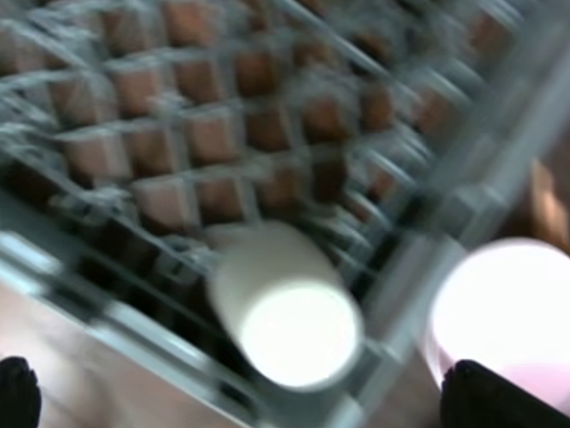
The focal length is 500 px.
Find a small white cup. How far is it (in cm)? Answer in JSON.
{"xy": [283, 304], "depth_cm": 23.4}
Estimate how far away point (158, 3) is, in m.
0.31
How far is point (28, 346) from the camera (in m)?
0.33
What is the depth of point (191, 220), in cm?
32.4
